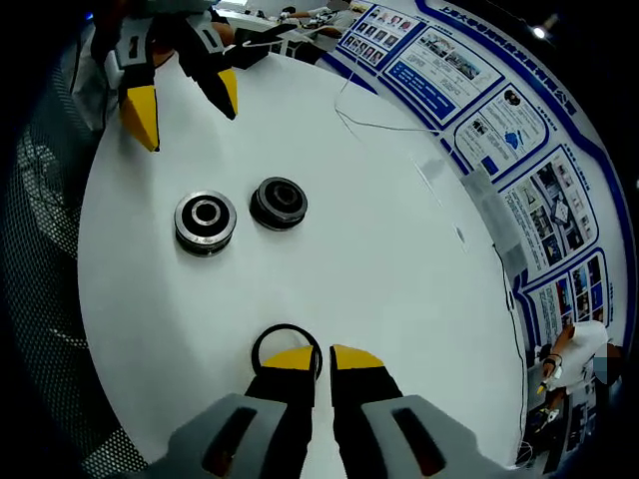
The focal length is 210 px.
Q: Would pixel 417,343 be farther from the viewpoint than pixel 455,93? Reply YES or NO.
A: NO
Q: Can you tell if pixel 394,330 is more than 10 cm away from the camera? Reply YES or NO.
A: YES
Q: Can you tell how much farther the camera is from pixel 474,331 than from pixel 331,236? Reply in plain English.
A: Compared with pixel 331,236, pixel 474,331 is farther from the lens by 9.1 cm.
